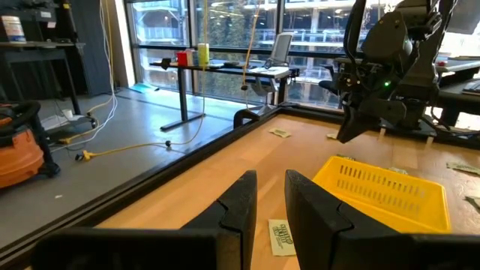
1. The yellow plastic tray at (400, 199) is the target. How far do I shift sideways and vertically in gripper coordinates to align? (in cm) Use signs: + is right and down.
22.4, 15.3
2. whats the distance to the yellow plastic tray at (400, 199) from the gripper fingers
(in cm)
34.3
